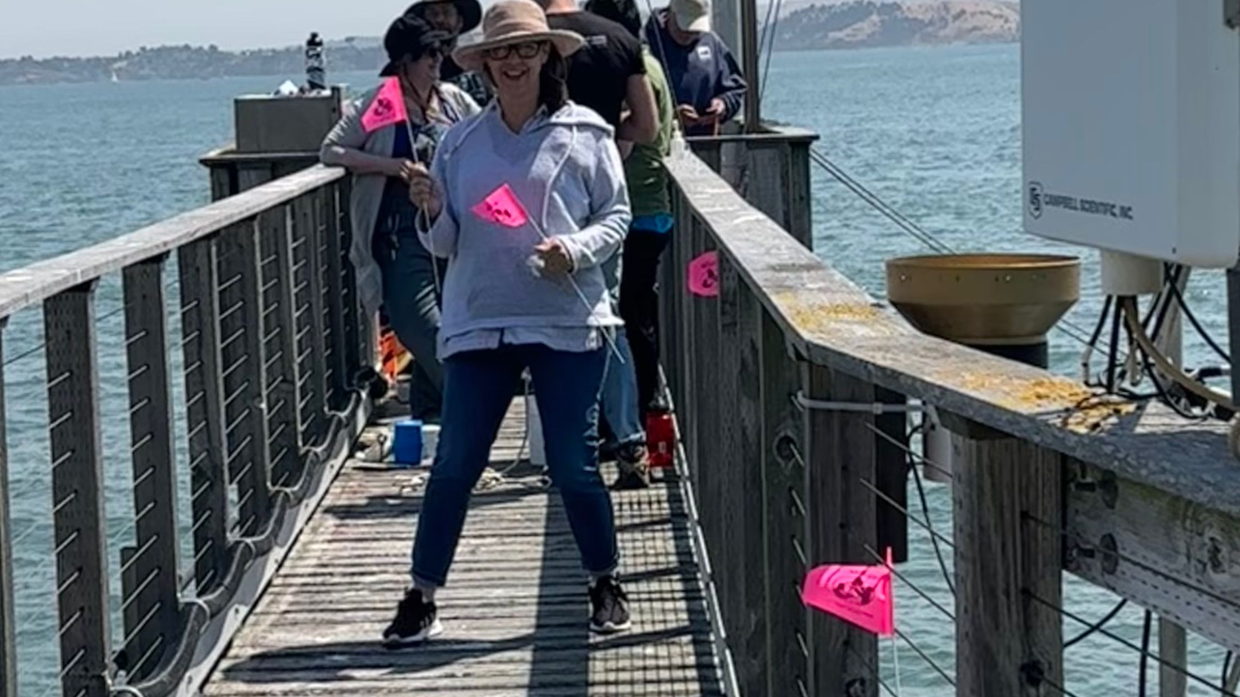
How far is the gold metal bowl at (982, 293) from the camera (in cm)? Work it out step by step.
Endpoints: (887, 298), (1079, 298)
True size ≈ 28.3 cm
Apparent size = 1079 - 887 = 192 px
Focal length ≈ 2260 px
Depth = focal length × true size / apparent size = 2260 × 28.3 / 192 = 333.1 cm
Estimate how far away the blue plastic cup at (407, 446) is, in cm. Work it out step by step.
Endpoints: (407, 419), (407, 466)
True size ≈ 16.0 cm
Apparent size = 466 - 419 = 47 px
Depth = focal length × true size / apparent size = 2260 × 16.0 / 47 = 769.4 cm
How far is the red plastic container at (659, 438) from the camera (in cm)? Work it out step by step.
Endpoints: (659, 410), (663, 468)
True size ≈ 19.4 cm
Apparent size = √((663 - 659)² + (468 - 410)²) = 58 px
Depth = focal length × true size / apparent size = 2260 × 19.4 / 58 = 755.9 cm
